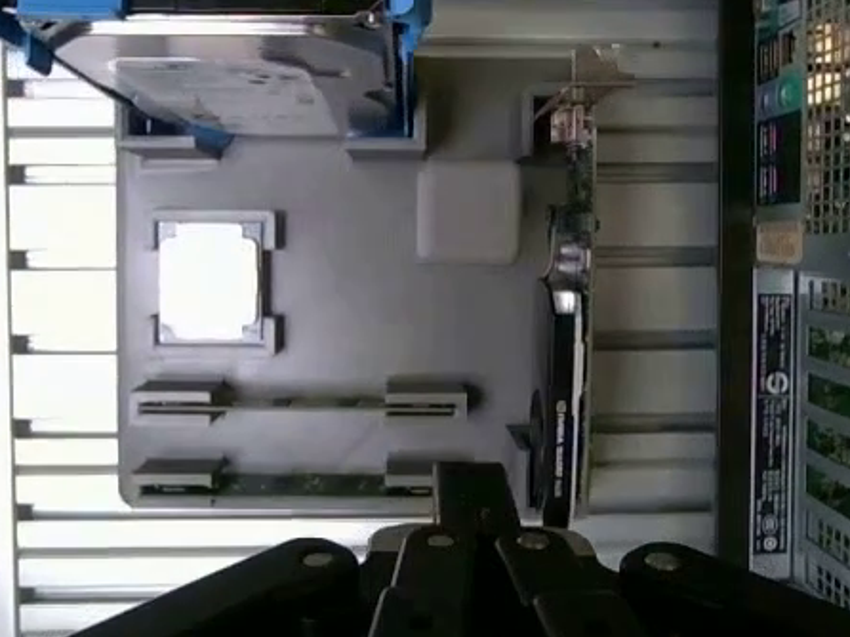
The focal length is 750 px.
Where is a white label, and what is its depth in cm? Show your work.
Location: (237, 96)
Endpoints: (129, 94), (324, 99)
Size in the image = sqrt((324 - 129)**2 + (99 - 94)**2) = 195 px
True size ~ 6.7 cm
Distance from the camera = focal length * true size / size in the image = 750 * 6.7 / 195 = 25.8 cm
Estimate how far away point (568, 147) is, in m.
0.277
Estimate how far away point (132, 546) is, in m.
0.356
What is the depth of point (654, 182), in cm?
35.3
